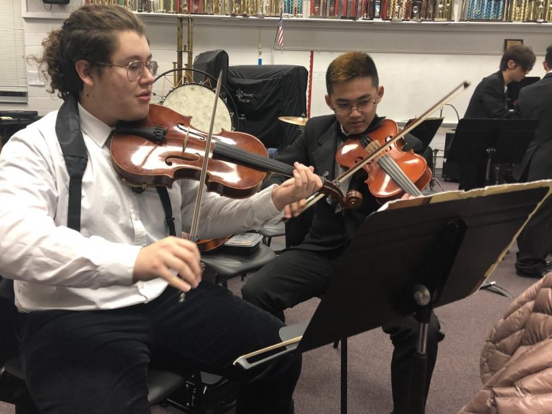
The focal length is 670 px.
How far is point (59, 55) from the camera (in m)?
2.200
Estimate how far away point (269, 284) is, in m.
2.575
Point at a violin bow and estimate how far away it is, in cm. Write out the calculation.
Location: (203, 171)
Edges: (181, 300), (220, 71)
Apparent size = √((220 − 181)² + (300 − 71)²) = 232 px
Real size ≈ 67.9 cm
Distance = focal length × real size / apparent size = 670 × 67.9 / 232 = 196.1 cm
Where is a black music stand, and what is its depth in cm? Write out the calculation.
Location: (491, 142)
Edges: (449, 150), (532, 134)
Apparent size = √((532 − 449)² + (150 − 134)²) = 85 px
Real size ≈ 48.8 cm
Distance = focal length × real size / apparent size = 670 × 48.8 / 85 = 384.7 cm
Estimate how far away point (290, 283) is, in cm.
258.6
